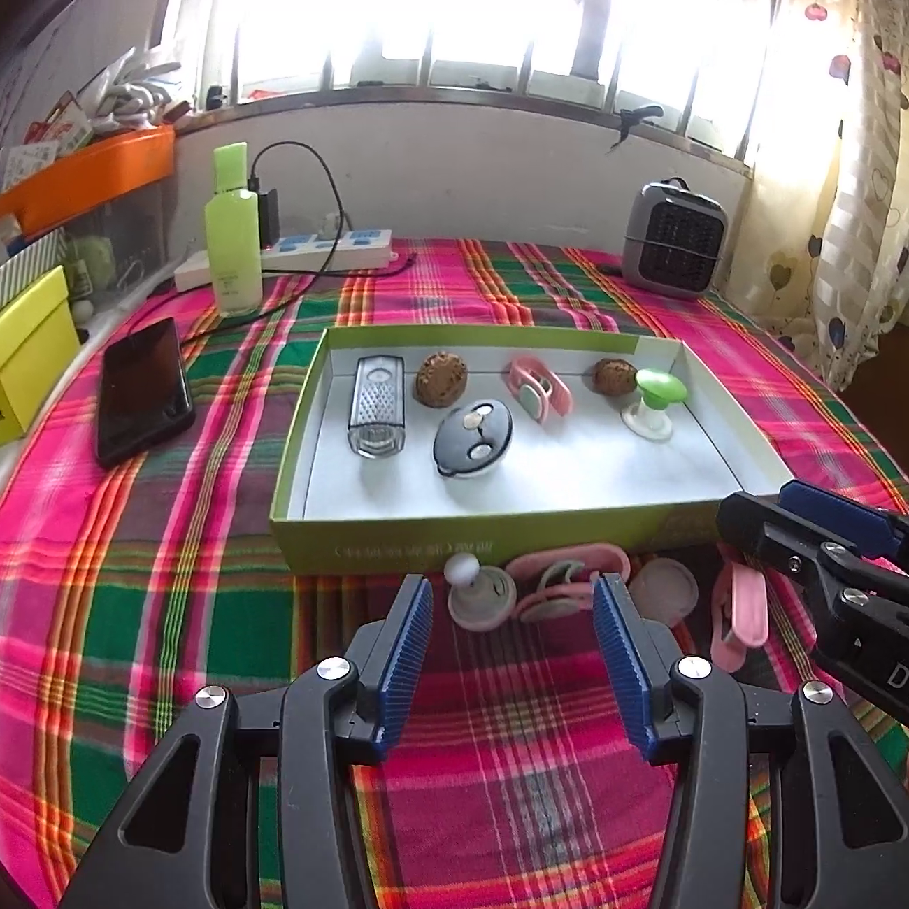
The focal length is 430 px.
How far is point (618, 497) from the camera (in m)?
0.211
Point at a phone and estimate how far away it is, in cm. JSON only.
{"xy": [145, 405], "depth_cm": 19.6}
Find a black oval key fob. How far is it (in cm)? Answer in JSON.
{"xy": [475, 433], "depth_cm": 20.0}
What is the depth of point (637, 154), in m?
0.517
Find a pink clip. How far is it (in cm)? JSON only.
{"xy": [739, 600], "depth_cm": 15.1}
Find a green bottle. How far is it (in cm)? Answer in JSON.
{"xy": [233, 210], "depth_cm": 24.1}
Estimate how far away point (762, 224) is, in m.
0.572
